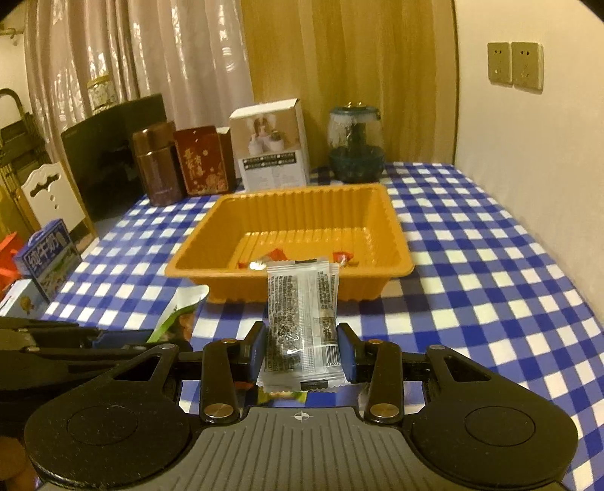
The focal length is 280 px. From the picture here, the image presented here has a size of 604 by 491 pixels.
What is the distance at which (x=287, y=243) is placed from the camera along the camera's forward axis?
434 millimetres

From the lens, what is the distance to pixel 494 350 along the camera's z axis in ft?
0.768

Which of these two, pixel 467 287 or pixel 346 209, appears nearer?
pixel 467 287

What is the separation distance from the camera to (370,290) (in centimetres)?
30.2

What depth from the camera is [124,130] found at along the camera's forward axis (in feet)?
2.192

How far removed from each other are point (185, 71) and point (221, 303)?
1455mm

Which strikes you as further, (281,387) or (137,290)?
(137,290)

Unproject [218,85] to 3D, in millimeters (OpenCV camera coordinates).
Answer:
(-450, -951, 1270)

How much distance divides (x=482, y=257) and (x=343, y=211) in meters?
0.227

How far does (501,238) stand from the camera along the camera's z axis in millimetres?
379

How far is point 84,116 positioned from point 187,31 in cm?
87.0

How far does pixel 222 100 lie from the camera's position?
52.05 inches

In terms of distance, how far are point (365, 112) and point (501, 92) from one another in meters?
0.292

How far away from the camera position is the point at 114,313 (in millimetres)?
339

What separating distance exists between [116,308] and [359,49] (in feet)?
2.290

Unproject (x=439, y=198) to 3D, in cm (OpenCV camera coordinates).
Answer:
(27.4, -12.6, 50.5)

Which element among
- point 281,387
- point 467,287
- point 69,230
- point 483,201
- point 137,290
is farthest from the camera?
point 69,230

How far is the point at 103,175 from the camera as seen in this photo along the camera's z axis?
0.758 metres

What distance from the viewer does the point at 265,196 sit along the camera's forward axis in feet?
1.457

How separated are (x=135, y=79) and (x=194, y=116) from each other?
461 mm

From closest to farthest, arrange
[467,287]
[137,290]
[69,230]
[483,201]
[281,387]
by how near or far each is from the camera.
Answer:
[281,387] < [467,287] < [137,290] < [483,201] < [69,230]

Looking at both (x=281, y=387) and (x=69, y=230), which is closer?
(x=281, y=387)

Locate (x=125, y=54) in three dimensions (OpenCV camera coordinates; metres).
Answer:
(-0.981, -1.157, 1.024)
